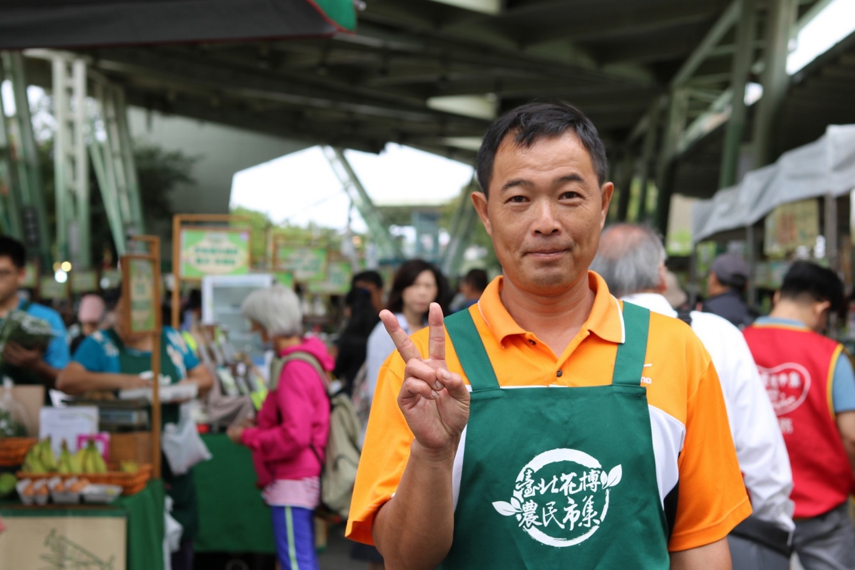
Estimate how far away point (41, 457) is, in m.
4.074
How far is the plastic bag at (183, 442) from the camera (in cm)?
473.8
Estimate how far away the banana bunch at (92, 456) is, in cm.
412.9
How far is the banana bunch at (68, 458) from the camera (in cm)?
406.6
